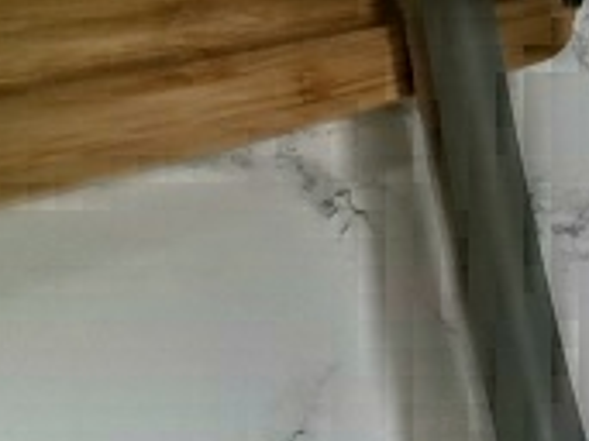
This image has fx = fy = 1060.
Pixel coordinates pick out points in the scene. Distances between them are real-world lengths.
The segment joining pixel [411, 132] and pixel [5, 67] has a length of 9.3 centimetres.
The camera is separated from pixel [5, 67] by 15.9 centimetres.
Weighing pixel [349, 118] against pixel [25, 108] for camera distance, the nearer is pixel [25, 108].
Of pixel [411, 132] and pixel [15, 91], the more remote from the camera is pixel [411, 132].
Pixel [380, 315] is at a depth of 21.4 centimetres.
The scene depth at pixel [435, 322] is 22.1 centimetres.
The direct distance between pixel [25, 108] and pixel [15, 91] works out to 0.3 centimetres.
